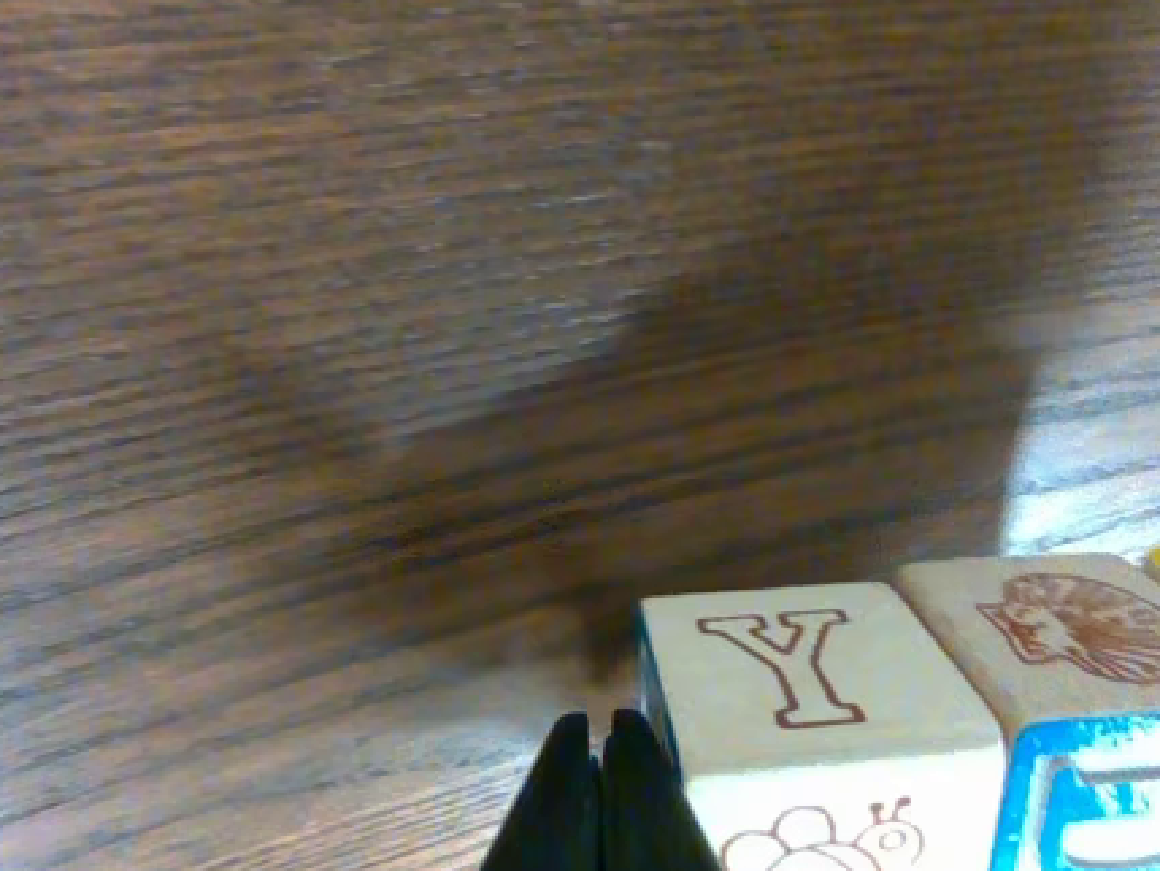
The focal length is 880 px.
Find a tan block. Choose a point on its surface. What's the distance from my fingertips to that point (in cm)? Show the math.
Where the fingertips would meet: pixel (603, 759), depth: about 9.5 cm
Tan block: pixel (820, 718), depth: about 8.3 cm
Forward = object depth - fingertip depth = 8.3 - 9.5 = -1.2 cm
Right of the fingertips: about 2.1 cm
Down from the fingertips: about -0.8 cm
Total distance = sqrt(forward^2 + right^2 + down^2) = sqrt((-1.2)^2 + 2.1^2 + (-0.8)^2) = 2.5 cm
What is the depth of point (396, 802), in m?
0.101
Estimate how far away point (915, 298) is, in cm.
10.9
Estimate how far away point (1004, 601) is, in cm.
10.1
